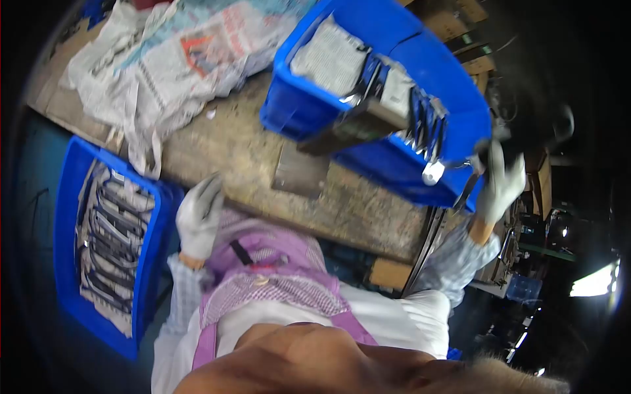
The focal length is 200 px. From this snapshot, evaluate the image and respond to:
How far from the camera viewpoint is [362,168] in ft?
1.480

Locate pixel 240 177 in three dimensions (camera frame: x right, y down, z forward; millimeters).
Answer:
(-148, -51, 364)

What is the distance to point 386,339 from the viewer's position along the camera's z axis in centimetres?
19.1

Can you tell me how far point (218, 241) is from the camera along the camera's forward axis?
1.605ft

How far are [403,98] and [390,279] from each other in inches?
30.24

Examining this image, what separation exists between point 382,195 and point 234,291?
0.400 m

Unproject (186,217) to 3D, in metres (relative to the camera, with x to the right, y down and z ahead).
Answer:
(-0.197, 0.020, 0.257)

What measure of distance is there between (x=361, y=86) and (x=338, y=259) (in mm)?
1127

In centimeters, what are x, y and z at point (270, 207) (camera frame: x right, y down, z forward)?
(-9.4, 0.7, 39.4)

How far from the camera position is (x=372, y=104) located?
0.529ft

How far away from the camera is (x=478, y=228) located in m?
0.235

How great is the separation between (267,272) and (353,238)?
0.231 metres

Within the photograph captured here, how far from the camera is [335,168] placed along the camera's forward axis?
0.440 m

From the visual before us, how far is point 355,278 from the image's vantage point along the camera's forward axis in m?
1.288

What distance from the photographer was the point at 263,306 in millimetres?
261

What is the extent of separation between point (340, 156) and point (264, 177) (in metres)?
0.165

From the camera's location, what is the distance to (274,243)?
495 millimetres

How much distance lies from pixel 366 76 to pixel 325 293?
42.9cm
